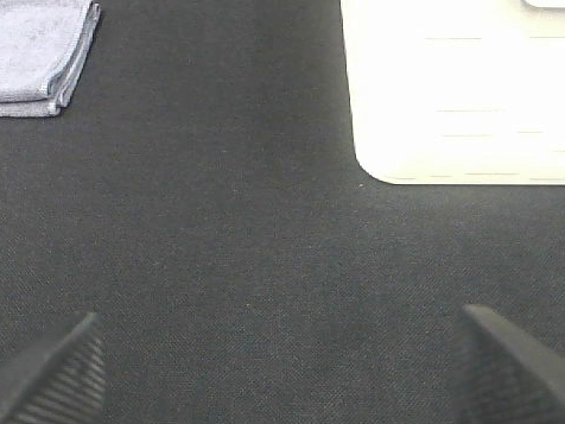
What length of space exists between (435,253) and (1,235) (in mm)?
313

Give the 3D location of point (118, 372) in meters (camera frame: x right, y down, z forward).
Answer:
(-0.102, 0.099, 0.370)

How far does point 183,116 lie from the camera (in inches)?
20.06

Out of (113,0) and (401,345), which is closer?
(401,345)

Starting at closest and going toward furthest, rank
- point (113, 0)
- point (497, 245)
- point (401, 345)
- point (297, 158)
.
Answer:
point (401, 345), point (497, 245), point (297, 158), point (113, 0)

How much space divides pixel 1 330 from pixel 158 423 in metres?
0.123

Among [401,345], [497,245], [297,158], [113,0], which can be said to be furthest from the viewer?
[113,0]

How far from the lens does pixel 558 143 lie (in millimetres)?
419

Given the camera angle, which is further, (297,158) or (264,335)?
(297,158)

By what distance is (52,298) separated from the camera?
1.317ft

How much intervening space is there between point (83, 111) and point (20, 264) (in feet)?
0.514

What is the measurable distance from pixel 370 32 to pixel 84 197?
0.246 metres

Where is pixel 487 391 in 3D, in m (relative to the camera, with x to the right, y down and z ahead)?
(0.036, 0.031, 0.106)

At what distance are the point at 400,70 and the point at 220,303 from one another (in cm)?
19.1

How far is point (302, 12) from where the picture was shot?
60.4 cm

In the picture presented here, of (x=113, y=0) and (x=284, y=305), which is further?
(x=113, y=0)

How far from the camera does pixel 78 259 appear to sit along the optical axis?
16.55 inches

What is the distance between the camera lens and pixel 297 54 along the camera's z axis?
0.563 m

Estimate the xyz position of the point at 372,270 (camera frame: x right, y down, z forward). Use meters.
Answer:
(0.063, 0.041, 0.418)

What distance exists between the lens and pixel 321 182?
0.466 m

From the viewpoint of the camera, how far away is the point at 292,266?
418 millimetres

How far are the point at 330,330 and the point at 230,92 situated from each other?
0.245m

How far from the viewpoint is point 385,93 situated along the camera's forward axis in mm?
391
